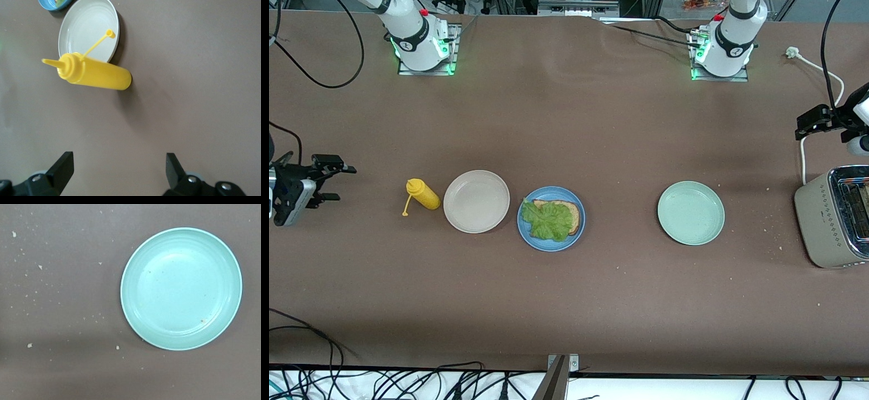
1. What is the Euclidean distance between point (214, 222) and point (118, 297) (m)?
0.20
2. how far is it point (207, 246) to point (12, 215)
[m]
0.31
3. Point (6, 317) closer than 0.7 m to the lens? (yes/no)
Yes.
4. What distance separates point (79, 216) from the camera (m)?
0.52
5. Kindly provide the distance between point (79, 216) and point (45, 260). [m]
0.09
